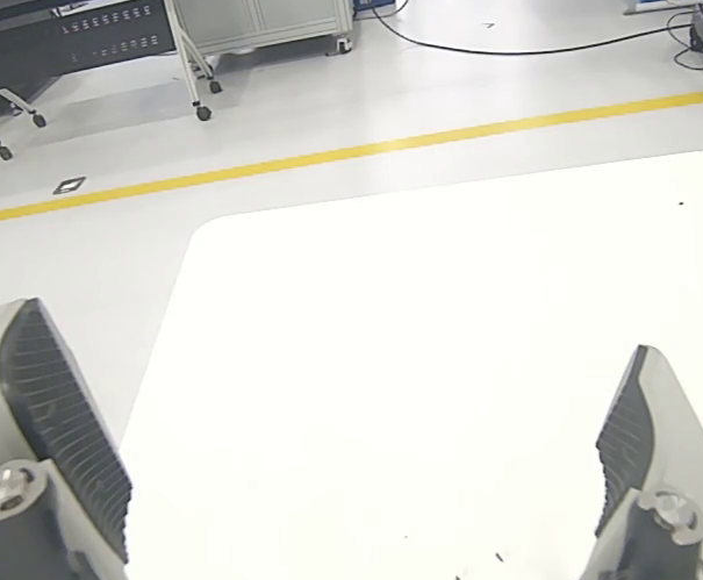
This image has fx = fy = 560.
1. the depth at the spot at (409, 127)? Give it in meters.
roughly 2.24 meters
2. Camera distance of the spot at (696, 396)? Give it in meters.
roughly 0.31 meters
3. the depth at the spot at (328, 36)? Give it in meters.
roughly 3.26 meters
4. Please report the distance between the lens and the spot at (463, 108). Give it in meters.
roughly 2.27 meters
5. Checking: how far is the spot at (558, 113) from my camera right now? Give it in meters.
roughly 2.10 meters
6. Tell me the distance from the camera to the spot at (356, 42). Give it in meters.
roughly 3.07 meters
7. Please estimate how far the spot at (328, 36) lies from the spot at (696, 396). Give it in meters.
roughly 3.33 meters
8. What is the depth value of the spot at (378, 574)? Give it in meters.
roughly 0.27 meters
